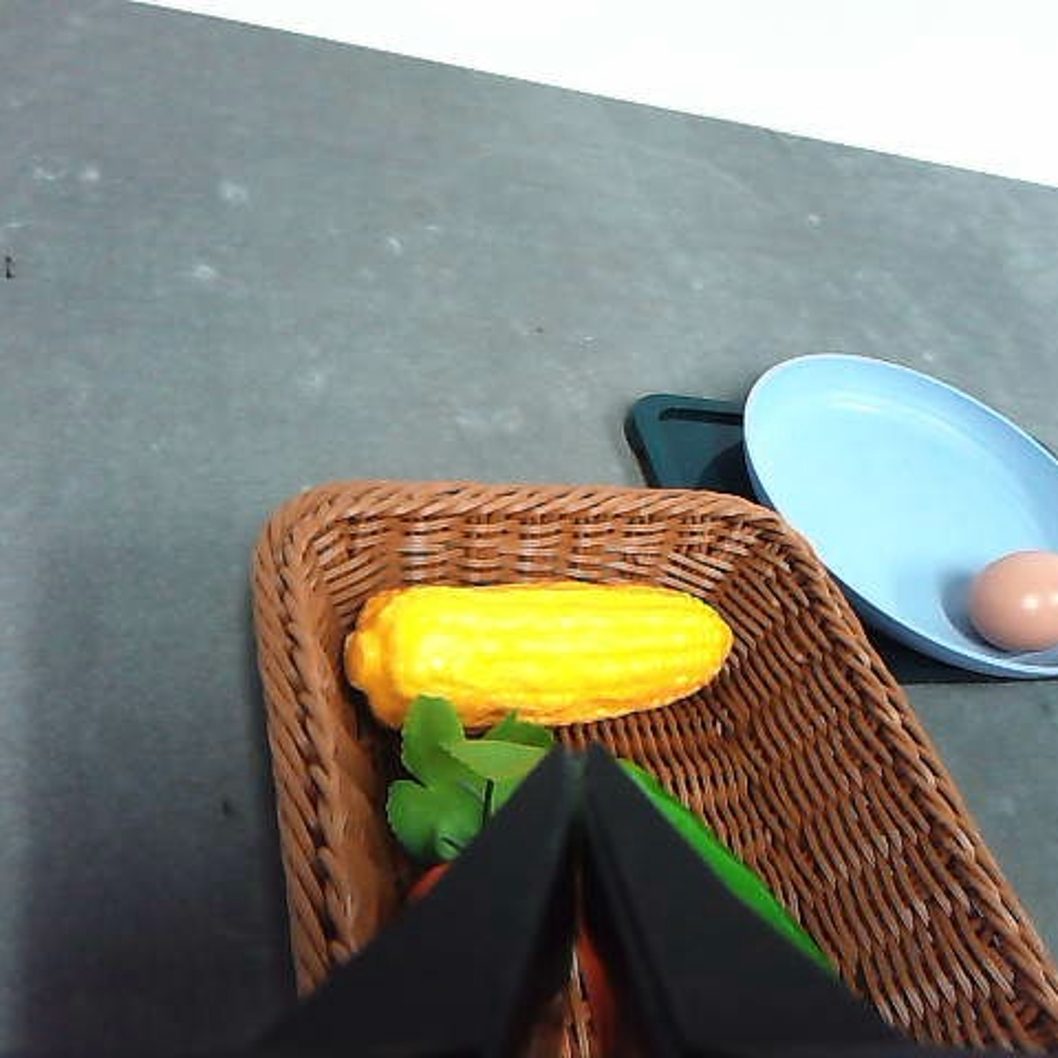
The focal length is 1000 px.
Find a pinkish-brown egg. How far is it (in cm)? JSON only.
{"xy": [1030, 600], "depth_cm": 43.5}
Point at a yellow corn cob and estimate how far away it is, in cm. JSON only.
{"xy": [565, 651], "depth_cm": 30.6}
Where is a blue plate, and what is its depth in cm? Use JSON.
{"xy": [911, 486], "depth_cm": 52.2}
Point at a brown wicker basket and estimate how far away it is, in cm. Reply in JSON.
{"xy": [805, 759], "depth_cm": 34.0}
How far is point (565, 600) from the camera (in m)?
0.316
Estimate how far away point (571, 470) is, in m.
0.454
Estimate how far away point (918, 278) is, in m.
0.722
